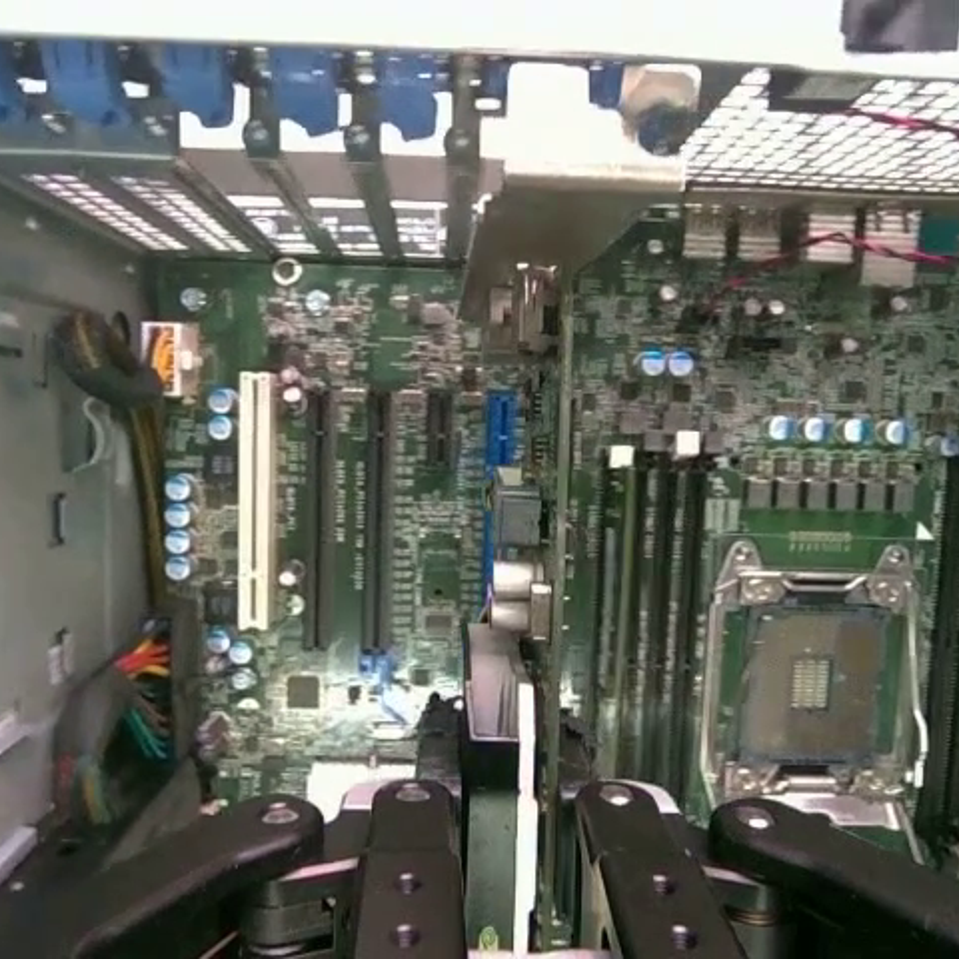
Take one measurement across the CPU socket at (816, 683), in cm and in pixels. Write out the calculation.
Actual size ~ 7.9 cm
Endpoints: (703, 680), (917, 686)
Size in the image = sqrt((917 - 703)**2 + (686 - 680)**2) = 214 px
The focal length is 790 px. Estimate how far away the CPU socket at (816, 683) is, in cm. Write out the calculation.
Depth = focal length * actual size / size in the image = 790 * 7.9 / 214 = 29.2 cm
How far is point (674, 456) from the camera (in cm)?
26.2
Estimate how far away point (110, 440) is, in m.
0.232
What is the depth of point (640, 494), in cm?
27.2
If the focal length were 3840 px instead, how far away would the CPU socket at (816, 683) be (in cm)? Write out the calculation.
Depth = focal length * actual size / size in the image = 3840 * 7.9 / 214 = 141.8 cm
